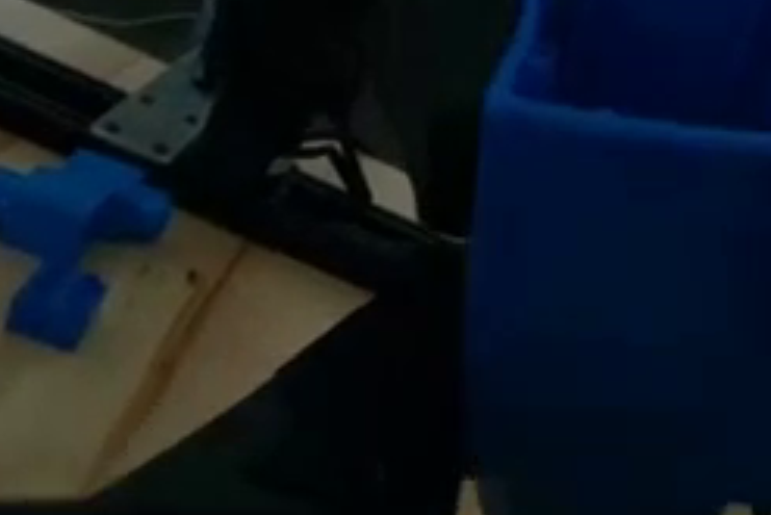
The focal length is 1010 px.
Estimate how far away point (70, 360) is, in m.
0.445
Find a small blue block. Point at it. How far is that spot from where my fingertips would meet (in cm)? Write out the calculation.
Where the fingertips would meet: pixel (628, 304), depth ~ 11.0 cm
Small blue block: pixel (51, 310), depth ~ 44.4 cm
Ahead = object depth - fingertip depth = 44.4 - 11.0 = 33.4 cm
Right of the fingertips ~ -22.3 cm
Down from the fingertips ~ 6.2 cm
Total distance = sqrt(ahead**2 + right**2 + down**2) = sqrt(33.4**2 + (-22.3)**2 + 6.2**2) = 40.6 cm
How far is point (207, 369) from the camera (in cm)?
48.0
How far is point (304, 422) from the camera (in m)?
0.067
